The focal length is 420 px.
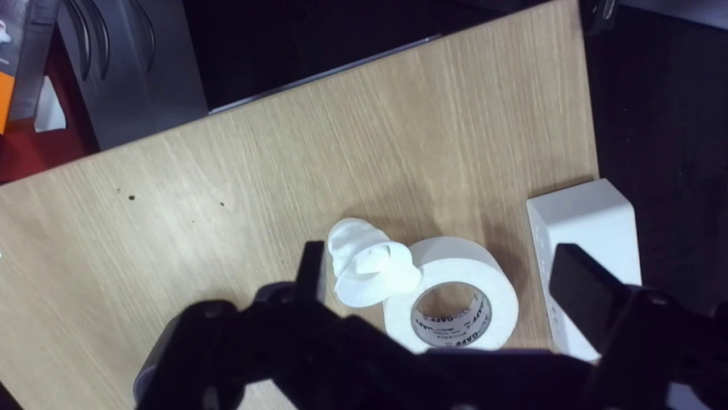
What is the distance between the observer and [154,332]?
0.499 meters

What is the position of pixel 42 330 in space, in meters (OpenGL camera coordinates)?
(-0.381, -0.147, -0.496)

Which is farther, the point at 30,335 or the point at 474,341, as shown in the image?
the point at 30,335

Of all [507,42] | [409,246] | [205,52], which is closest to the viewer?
[507,42]

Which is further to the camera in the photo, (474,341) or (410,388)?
(474,341)

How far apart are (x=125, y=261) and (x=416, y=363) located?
47.0 cm

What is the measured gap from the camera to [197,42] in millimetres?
1059

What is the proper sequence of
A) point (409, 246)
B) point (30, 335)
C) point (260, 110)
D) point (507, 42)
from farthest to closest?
1. point (30, 335)
2. point (409, 246)
3. point (260, 110)
4. point (507, 42)

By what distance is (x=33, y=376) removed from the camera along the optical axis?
1.714 ft

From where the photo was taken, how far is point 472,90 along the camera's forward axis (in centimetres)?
38.8

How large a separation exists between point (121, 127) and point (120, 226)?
1.131 feet

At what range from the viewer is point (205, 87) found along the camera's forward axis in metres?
1.115

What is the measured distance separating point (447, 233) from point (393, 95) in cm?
15.4

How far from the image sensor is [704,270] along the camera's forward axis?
129.7 cm

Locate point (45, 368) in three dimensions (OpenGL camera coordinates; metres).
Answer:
(-0.394, -0.200, -0.517)

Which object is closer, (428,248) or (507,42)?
(507,42)

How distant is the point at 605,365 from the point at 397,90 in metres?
0.342

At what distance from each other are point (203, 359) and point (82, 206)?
17.25 inches

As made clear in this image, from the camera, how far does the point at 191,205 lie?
0.441m

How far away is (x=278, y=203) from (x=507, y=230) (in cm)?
24.2

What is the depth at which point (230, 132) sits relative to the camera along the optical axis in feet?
1.353

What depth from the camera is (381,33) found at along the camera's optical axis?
1.055 metres

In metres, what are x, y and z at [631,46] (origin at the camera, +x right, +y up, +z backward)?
(0.677, 0.406, -1.059)
